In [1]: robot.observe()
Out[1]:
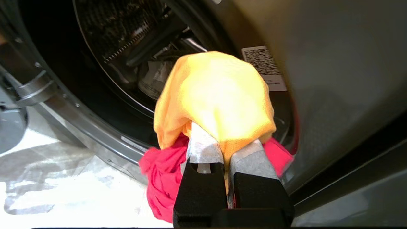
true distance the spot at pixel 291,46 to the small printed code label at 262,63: 0.038 m.
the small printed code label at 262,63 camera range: 0.207 m.
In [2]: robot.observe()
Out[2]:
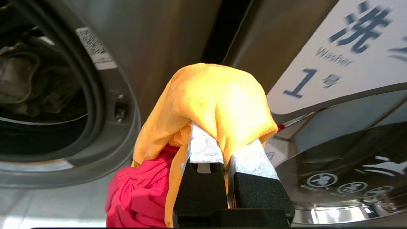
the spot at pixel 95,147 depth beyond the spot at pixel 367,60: 0.176 m.
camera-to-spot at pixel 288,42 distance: 0.211 m.
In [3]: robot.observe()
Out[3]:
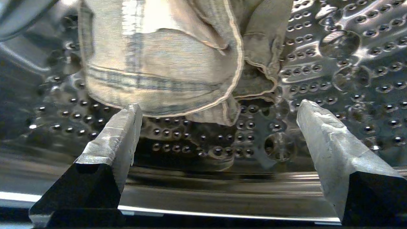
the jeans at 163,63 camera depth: 0.145 m.
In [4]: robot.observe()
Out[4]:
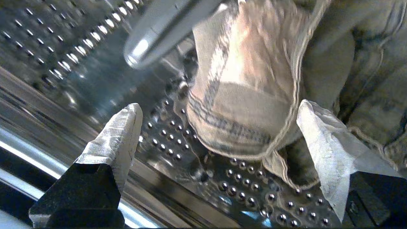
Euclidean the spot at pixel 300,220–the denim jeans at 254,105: 0.131 m.
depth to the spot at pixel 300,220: 0.198 m.
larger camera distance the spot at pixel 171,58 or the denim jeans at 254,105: The spot at pixel 171,58.
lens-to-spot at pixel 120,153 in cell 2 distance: 0.394 m.
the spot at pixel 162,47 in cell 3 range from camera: 0.142 m.
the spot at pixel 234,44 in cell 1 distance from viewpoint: 0.214 m.
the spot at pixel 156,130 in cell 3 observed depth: 0.231 m.
